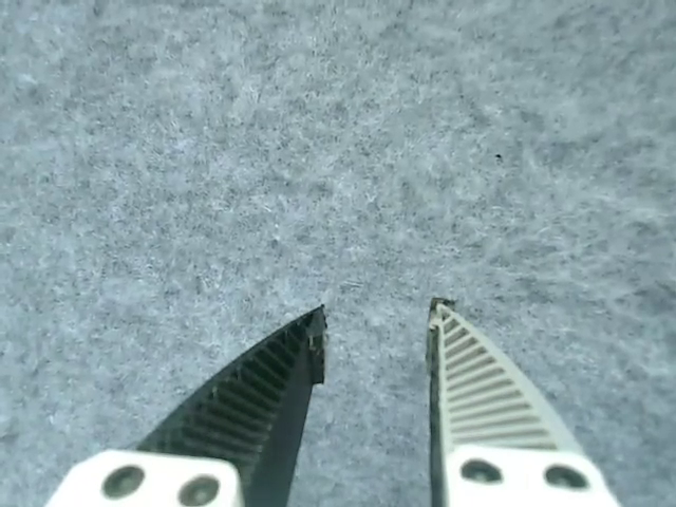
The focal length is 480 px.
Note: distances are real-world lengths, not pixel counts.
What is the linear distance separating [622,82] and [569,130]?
0.059ft

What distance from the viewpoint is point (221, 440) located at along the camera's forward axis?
85mm

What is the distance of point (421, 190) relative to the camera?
0.142 metres

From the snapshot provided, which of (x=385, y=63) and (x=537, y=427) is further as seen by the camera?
(x=385, y=63)

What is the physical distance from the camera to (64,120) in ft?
0.545

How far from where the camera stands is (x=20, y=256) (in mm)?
172

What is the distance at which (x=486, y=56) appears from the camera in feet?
0.448

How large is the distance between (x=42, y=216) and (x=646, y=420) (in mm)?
203

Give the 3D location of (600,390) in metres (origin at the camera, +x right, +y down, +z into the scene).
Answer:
(0.073, 0.038, 0.135)

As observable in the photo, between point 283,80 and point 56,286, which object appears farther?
point 56,286

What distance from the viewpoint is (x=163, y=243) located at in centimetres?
16.0

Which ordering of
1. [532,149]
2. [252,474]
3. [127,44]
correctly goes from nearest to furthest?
[252,474], [532,149], [127,44]

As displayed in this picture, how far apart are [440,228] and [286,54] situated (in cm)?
7.2

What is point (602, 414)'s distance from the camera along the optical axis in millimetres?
135

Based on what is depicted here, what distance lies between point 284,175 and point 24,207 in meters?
0.098

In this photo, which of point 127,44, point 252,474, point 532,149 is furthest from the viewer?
point 127,44

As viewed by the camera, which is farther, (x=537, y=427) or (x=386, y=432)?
(x=386, y=432)

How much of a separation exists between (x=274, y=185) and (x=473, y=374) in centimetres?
8.4

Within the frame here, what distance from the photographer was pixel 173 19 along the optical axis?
6.14 inches

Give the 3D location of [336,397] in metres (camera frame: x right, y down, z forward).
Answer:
(-0.001, 0.045, 0.150)

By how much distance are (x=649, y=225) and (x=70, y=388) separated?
0.192m

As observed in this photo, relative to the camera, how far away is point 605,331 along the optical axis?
0.438 feet

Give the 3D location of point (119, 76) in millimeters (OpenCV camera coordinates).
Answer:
(-74, -60, 161)
